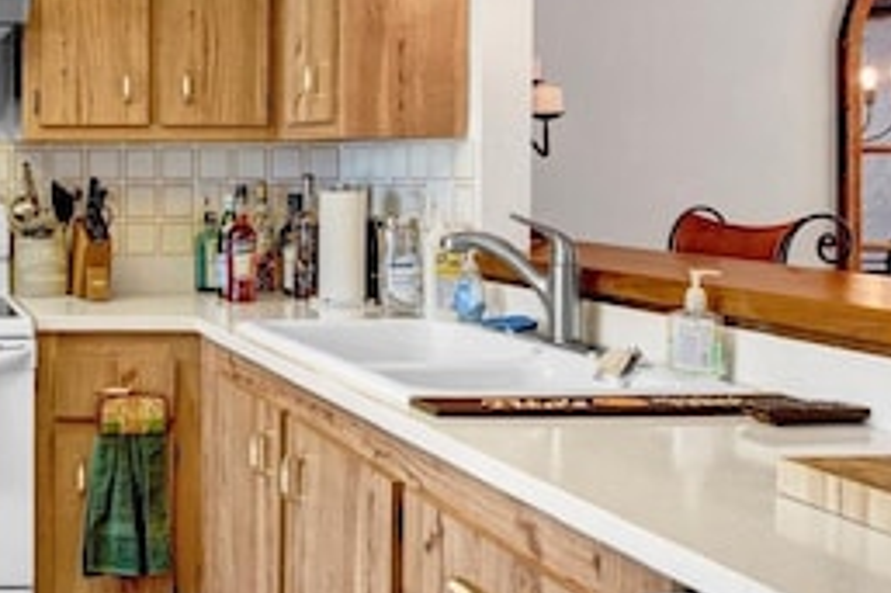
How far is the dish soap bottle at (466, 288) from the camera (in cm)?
341.0
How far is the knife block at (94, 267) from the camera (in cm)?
439.5
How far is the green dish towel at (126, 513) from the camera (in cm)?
387.1
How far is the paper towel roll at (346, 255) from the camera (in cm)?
415.2
